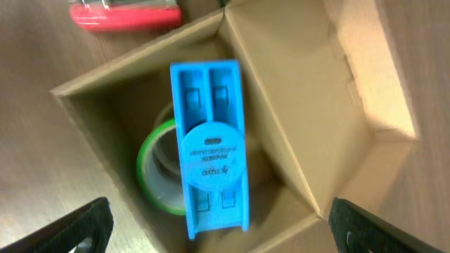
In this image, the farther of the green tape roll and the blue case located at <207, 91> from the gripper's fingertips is the green tape roll.
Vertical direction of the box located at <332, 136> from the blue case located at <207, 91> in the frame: down
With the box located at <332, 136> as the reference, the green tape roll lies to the left in the picture.
